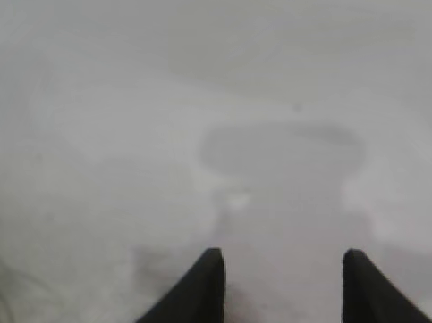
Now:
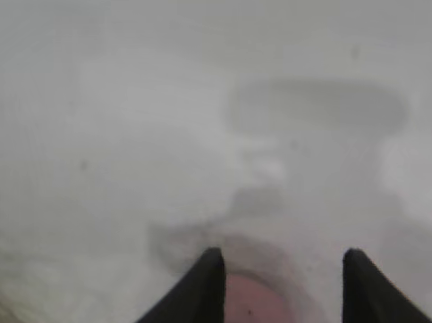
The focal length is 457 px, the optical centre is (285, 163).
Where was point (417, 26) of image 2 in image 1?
[340, 77]
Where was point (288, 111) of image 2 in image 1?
[232, 154]
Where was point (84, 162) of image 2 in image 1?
[40, 209]
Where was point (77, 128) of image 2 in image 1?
[33, 177]
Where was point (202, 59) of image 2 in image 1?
[152, 109]
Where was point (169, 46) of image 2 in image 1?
[121, 99]
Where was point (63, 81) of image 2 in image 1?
[20, 133]
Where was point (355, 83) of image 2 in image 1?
[290, 127]
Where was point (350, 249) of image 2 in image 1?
on the gripper
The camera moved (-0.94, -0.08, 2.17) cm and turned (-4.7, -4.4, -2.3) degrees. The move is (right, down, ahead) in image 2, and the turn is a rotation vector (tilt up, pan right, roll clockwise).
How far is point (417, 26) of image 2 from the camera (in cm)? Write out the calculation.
Same point in image 1: (340, 77)
Lens distortion: small
With the camera's turn undone = (340, 77) rotated by (4.7, 4.4, 2.3) degrees = (382, 39)
Parallax in x = 382 - 417 = -35 px
Pixels from centre = 382 - 285 = 97 px
Depth = (focal length * move right - pixels from centre * move ahead) / parallax = (457 * (-0.94) - 97 * 2.17) / (-35) = (-429.58 - 210.49) / (-35) = -640.07 / (-35) = 18.3 cm
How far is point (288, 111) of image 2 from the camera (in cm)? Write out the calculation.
Same point in image 1: (232, 154)
Lens distortion: small
With the camera's turn undone = (232, 154) rotated by (4.7, 4.4, 2.3) degrees = (268, 115)
Parallax in x = 268 - 288 = -20 px
Pixels from centre = 268 - 285 = -17 px
Depth = (focal length * move right - pixels from centre * move ahead) / parallax = (457 * (-0.94) - (-17) * 2.17) / (-20) = (-429.58 - (-36.89)) / (-20) = -392.69 / (-20) = 19.6 cm
